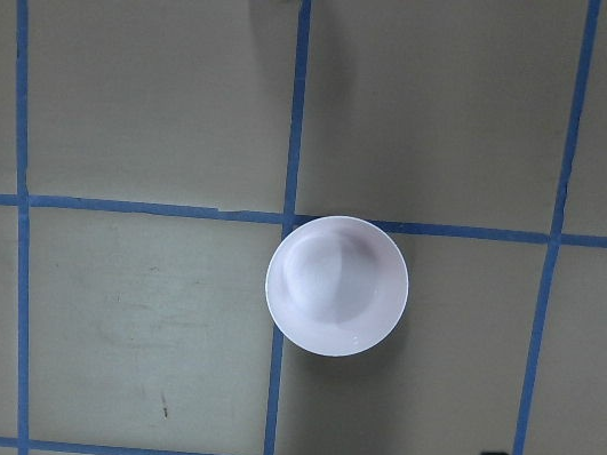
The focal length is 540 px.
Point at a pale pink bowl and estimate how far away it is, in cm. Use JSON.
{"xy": [337, 286], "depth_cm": 48.0}
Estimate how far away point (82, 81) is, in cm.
45.6
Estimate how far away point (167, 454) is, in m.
0.514
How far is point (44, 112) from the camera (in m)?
0.462
